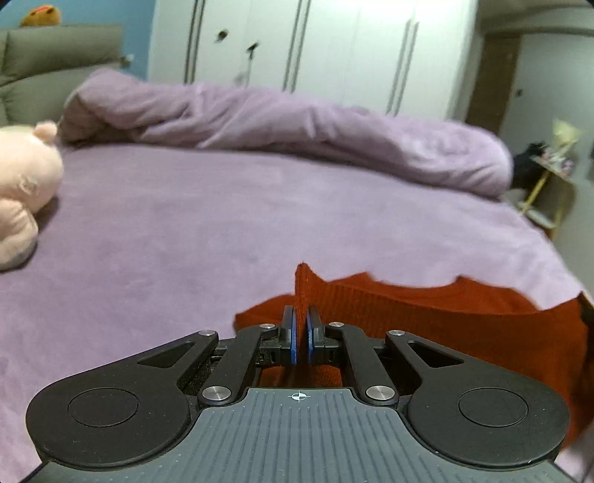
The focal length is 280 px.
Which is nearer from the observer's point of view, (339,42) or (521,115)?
(339,42)

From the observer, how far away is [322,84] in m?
1.814

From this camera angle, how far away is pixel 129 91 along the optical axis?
2.141 ft

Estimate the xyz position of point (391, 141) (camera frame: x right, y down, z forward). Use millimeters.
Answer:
(261, -290, 717)

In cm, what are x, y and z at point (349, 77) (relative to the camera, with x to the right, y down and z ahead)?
(37.5, -123.5, 176.6)

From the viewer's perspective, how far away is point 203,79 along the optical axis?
1.798m

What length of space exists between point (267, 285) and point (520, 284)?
1.573ft

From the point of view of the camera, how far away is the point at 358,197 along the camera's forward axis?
1.982 feet

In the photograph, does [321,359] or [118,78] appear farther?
[118,78]

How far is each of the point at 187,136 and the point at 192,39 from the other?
1.634 m

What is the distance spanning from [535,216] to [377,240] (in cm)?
200.7

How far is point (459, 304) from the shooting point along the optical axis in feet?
1.131

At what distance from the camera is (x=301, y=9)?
1.481 metres

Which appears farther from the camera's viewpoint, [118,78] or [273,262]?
[118,78]

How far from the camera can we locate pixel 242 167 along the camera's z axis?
0.654m

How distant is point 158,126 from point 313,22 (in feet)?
5.234

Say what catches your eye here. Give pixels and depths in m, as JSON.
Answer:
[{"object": "purple bed", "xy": [223, 223], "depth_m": 0.436}]

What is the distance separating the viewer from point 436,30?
144.5 cm
